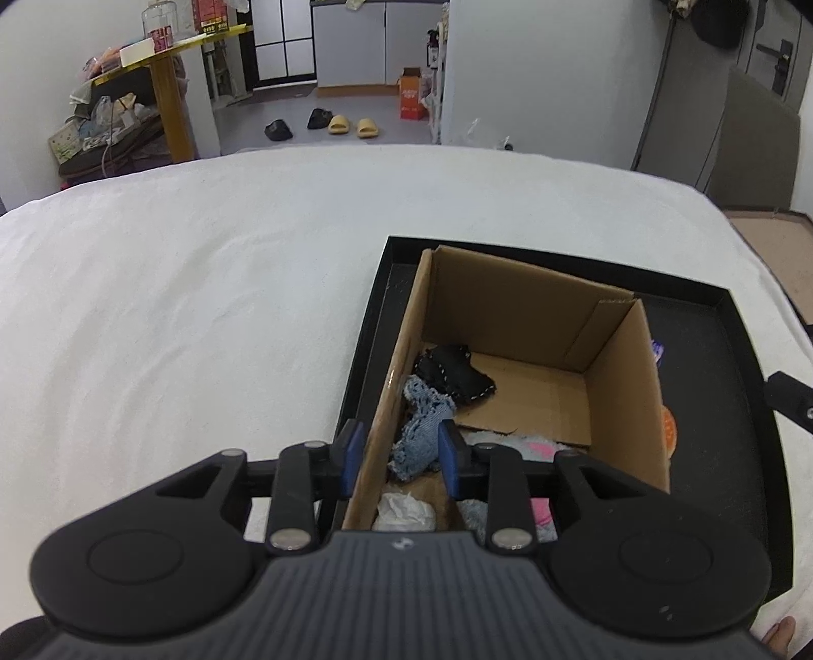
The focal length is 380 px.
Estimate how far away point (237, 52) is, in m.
2.19
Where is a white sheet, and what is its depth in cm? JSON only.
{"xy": [204, 305], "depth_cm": 35.5}
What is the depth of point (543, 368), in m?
0.29
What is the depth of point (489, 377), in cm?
27.4
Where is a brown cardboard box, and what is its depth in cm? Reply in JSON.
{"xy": [513, 305], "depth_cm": 25.7}
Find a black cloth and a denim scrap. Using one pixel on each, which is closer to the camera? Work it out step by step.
Black cloth: pixel (458, 376), depth ~ 26.5 cm
Denim scrap: pixel (425, 432), depth ~ 21.3 cm
Comparison: 21.3 < 26.5
Closer to the camera: denim scrap
